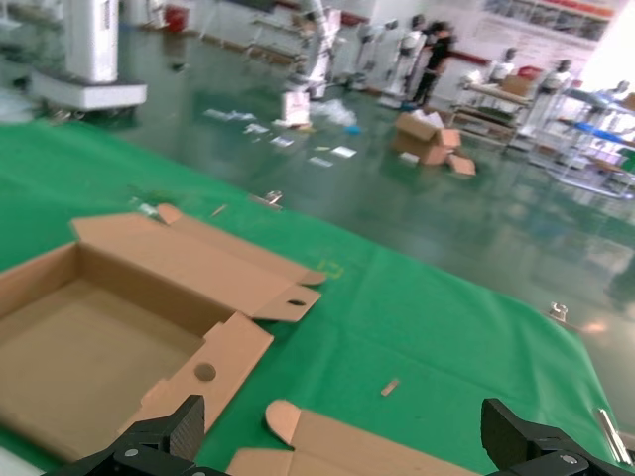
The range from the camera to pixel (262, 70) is 5.8 m.
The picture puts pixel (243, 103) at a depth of 4.3 m.
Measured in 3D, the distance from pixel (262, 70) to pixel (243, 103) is 1.8 m.
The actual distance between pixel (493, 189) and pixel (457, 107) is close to 2.1 m.
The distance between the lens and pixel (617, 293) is 2.8 m.
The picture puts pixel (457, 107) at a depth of 5.7 m.
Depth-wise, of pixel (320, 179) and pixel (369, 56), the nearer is pixel (320, 179).
